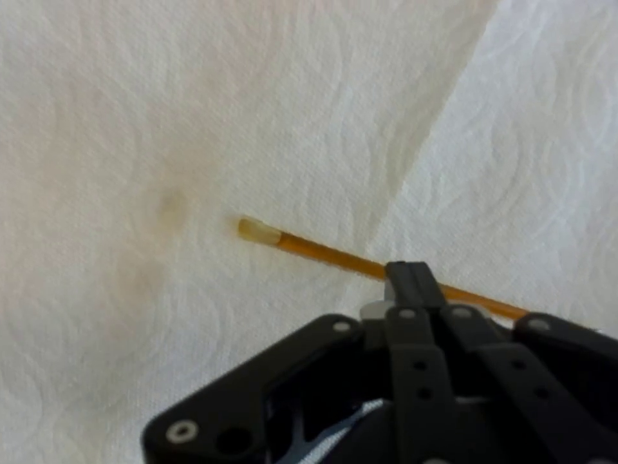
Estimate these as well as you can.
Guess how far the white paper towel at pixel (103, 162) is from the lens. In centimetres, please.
I'd estimate 16 cm.
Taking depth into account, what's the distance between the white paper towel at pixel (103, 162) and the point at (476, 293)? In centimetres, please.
I'd say 15 cm.
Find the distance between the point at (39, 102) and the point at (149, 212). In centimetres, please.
Roughly 5 cm in a straight line.
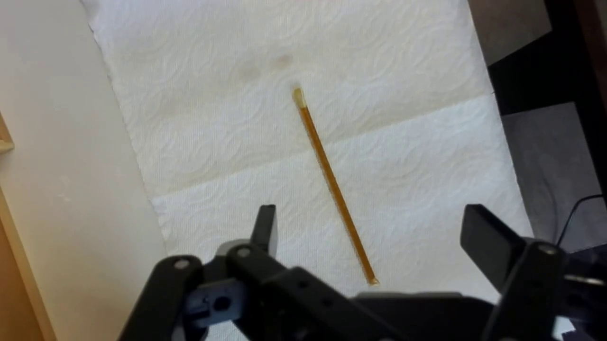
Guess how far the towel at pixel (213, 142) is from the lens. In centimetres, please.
I'd estimate 28 cm.
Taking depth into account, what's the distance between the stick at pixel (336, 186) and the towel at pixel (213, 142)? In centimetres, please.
I'd say 10 cm.
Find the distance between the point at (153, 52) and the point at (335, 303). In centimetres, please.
Roughly 27 cm in a straight line.
